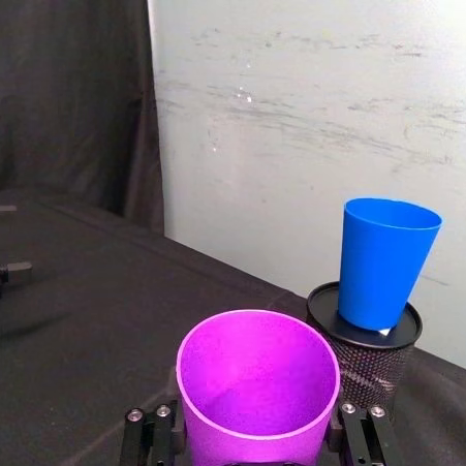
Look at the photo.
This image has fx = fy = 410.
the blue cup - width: 5.0 centimetres
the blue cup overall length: 9.5 centimetres
